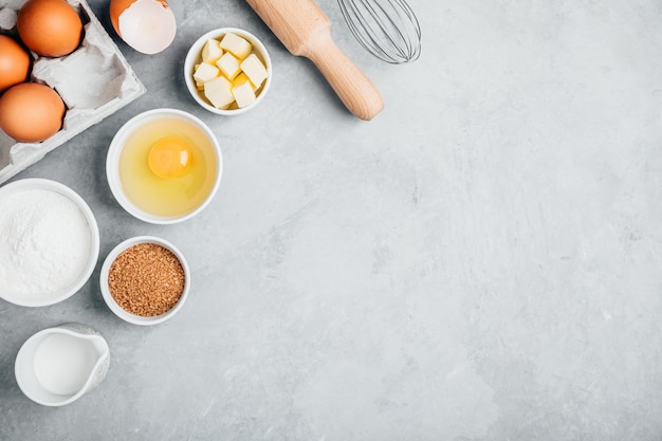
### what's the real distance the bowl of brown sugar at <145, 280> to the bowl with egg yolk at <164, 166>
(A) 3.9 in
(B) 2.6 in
A

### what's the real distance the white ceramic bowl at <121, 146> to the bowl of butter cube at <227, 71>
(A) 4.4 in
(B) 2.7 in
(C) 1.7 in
A

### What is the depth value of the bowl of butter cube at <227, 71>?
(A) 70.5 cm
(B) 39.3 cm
A

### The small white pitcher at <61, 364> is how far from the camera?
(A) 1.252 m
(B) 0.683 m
B

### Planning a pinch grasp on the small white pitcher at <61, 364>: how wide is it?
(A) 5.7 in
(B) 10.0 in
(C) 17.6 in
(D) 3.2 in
D

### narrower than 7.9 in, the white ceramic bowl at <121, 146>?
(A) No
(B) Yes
B

